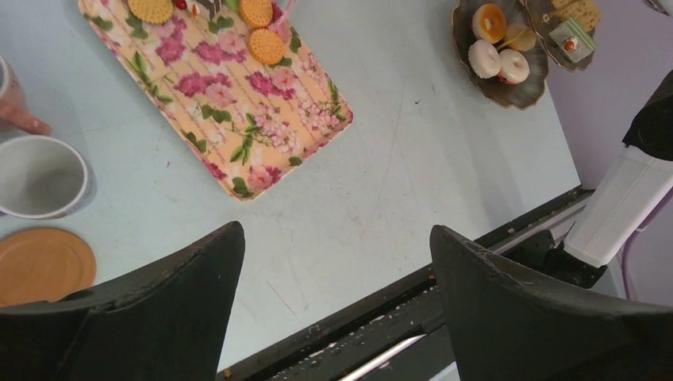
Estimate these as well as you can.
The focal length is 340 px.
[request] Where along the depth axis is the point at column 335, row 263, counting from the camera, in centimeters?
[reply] 46.8 centimeters
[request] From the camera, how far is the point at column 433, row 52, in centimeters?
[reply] 60.1 centimeters
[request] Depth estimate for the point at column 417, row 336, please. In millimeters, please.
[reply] 501 millimeters
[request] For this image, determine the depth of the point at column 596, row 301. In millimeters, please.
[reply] 68 millimeters
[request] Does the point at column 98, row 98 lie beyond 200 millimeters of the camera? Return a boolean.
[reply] True
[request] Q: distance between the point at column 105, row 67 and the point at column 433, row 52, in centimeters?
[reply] 49.5 centimeters
